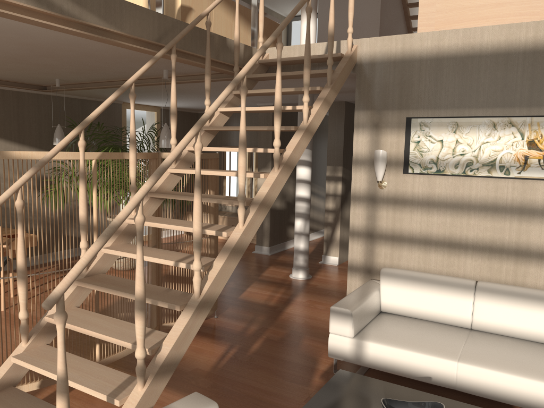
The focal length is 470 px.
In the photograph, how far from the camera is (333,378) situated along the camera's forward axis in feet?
9.50

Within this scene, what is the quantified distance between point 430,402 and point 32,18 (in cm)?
307

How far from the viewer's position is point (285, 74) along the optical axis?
4.19 meters

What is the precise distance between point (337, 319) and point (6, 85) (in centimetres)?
518

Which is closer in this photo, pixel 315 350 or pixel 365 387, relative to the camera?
pixel 365 387

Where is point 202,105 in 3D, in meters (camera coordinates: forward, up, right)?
(8.09, 1.68, -1.19)

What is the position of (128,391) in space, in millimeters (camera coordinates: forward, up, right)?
(2286, -911, -695)

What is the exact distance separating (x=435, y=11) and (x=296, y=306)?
3185 mm

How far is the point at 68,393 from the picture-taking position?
1885 millimetres

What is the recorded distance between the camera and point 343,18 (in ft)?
26.4

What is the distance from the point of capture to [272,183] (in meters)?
3.14

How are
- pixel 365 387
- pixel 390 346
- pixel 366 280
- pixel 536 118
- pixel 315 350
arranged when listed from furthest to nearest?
pixel 366 280
pixel 315 350
pixel 536 118
pixel 390 346
pixel 365 387

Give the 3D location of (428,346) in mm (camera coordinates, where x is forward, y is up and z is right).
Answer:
(3178, -962, 1055)

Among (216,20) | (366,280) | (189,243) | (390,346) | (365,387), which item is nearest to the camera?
(365,387)

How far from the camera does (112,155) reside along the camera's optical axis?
333 cm

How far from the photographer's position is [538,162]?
11.9 ft

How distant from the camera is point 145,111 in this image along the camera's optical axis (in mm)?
8224

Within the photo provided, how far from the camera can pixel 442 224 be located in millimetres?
4025

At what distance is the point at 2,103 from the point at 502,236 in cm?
599

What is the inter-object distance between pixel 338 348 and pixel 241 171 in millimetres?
1504

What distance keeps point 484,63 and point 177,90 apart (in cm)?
362

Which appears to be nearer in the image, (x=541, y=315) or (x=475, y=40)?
(x=541, y=315)

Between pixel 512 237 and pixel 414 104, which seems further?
pixel 414 104
